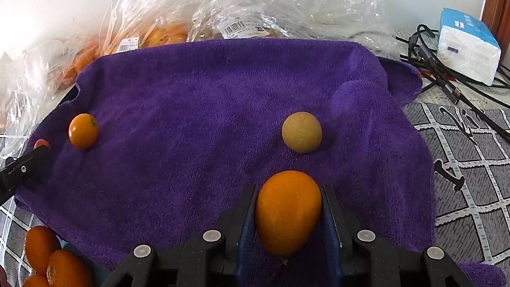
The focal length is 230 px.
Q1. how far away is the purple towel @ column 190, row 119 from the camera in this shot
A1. 181 mm

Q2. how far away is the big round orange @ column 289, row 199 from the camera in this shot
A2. 98 mm

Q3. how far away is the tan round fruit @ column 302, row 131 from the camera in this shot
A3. 144 mm

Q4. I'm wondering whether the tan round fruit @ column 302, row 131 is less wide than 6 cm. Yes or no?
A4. yes

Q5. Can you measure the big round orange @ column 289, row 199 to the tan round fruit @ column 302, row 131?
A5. 56 mm

